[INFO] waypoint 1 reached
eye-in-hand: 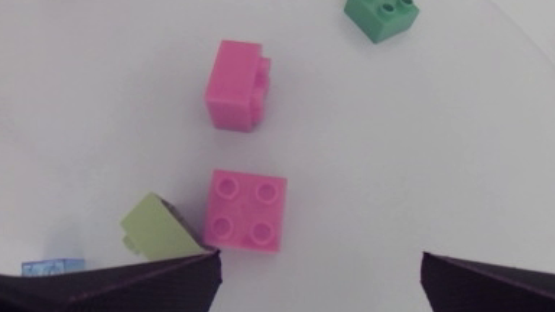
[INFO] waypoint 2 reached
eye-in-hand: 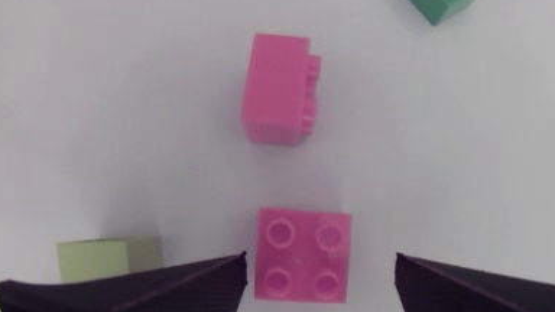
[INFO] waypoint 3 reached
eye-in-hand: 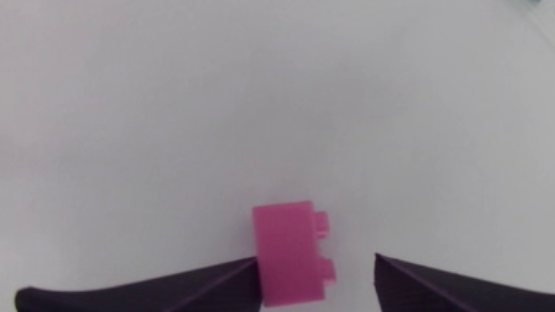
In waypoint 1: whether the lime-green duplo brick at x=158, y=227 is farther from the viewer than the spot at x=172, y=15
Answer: nope
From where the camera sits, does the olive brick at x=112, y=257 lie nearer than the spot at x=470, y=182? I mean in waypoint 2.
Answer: yep
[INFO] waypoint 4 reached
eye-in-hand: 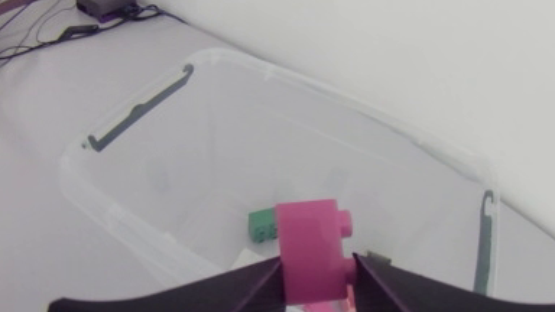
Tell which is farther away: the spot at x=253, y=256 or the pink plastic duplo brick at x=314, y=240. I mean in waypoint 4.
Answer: Farther: the spot at x=253, y=256
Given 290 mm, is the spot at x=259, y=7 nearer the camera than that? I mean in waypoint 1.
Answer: yep
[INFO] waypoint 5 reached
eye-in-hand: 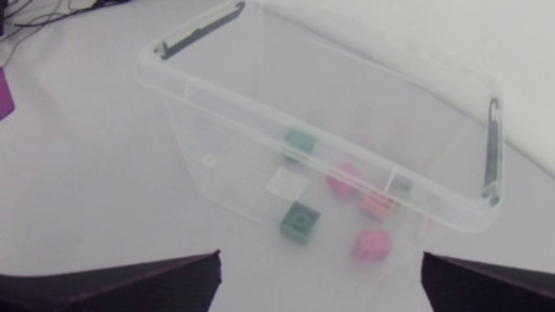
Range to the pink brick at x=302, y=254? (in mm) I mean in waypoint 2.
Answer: Somewhere near 104 mm.
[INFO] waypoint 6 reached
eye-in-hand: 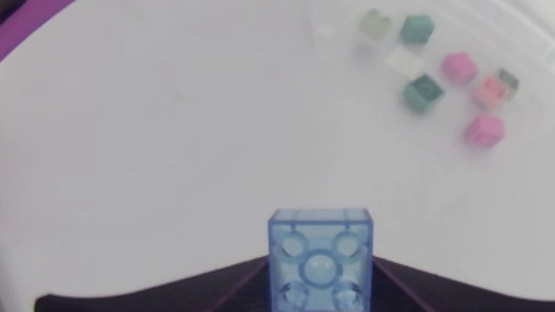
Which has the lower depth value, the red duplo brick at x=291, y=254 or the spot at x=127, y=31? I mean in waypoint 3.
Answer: The closer one is the red duplo brick at x=291, y=254.
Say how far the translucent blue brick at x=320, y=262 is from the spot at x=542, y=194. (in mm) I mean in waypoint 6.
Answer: 335 mm or so.
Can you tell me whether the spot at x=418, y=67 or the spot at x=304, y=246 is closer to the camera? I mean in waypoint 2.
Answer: That would be the spot at x=304, y=246.
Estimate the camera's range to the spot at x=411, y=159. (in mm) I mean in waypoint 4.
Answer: About 258 mm from the camera.
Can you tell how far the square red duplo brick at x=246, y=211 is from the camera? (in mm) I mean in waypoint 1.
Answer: Roughly 131 mm.
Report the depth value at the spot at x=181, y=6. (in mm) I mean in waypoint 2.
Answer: Close to 145 mm.
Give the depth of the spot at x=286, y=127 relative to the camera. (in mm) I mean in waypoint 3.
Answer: The camera is 138 mm from the spot at x=286, y=127.
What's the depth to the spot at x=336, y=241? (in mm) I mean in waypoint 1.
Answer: The spot at x=336, y=241 sits about 147 mm away.
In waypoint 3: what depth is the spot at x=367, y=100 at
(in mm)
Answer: 142 mm, roughly.
